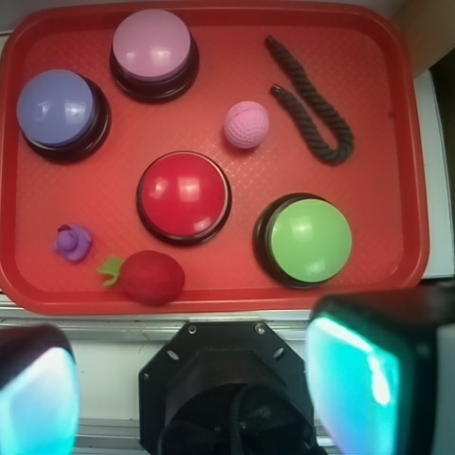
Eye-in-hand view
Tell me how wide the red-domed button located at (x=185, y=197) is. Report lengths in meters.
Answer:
0.080
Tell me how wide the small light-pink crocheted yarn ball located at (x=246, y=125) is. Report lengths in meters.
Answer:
0.039
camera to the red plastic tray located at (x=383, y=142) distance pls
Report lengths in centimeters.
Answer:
30.3
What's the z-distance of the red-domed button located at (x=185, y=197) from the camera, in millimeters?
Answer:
262
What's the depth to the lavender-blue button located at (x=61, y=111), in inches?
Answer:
10.6
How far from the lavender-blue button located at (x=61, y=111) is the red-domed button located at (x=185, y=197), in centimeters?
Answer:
13.4
